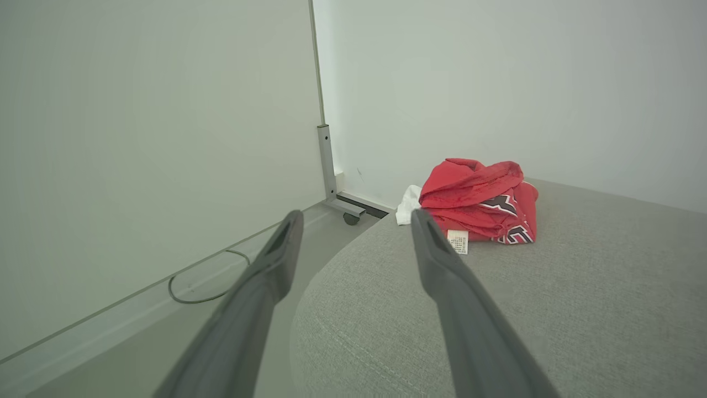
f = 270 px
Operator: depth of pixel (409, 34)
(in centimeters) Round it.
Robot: 74 centimeters
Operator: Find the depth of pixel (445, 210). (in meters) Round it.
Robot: 0.36 meters
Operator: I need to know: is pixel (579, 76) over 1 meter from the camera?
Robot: nope
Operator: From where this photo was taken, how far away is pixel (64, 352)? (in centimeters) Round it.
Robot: 63 centimeters
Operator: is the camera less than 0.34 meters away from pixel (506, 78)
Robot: nope
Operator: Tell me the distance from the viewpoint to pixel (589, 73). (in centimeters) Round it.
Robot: 54 centimeters
